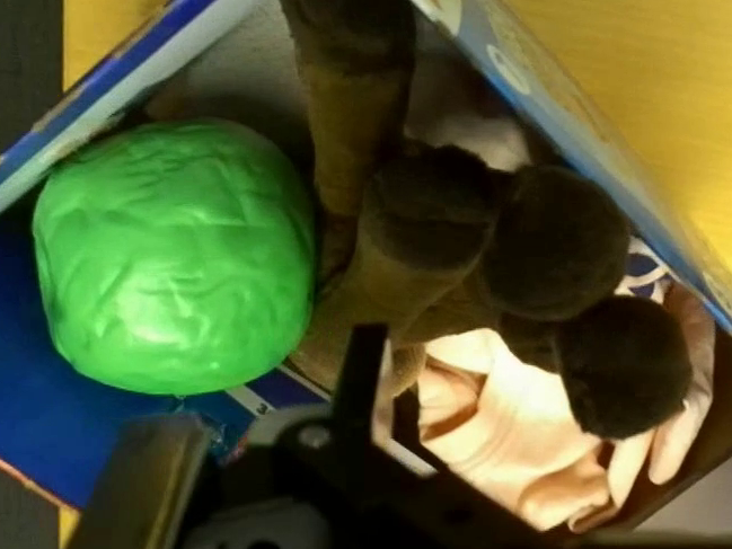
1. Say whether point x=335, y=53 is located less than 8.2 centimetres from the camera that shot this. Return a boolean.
false
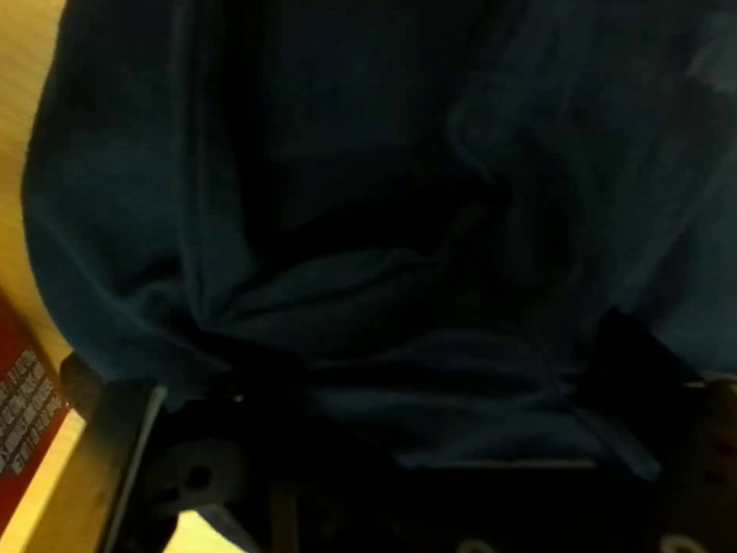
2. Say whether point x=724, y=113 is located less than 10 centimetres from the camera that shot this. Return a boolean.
false
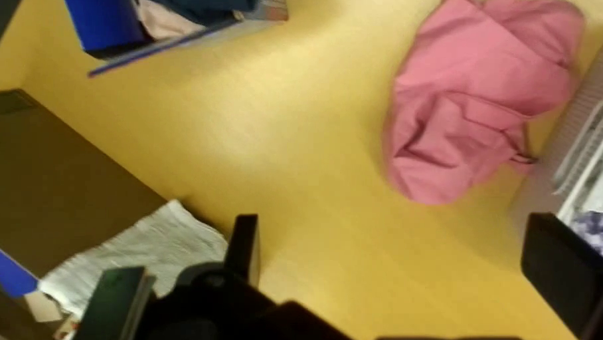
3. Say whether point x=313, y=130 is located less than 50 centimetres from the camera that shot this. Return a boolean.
false
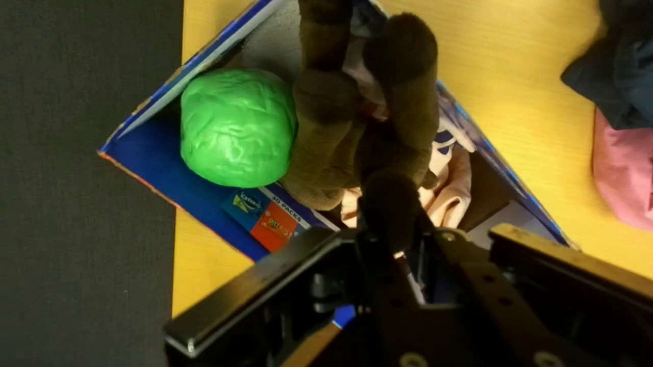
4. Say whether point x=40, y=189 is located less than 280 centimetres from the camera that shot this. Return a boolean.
true
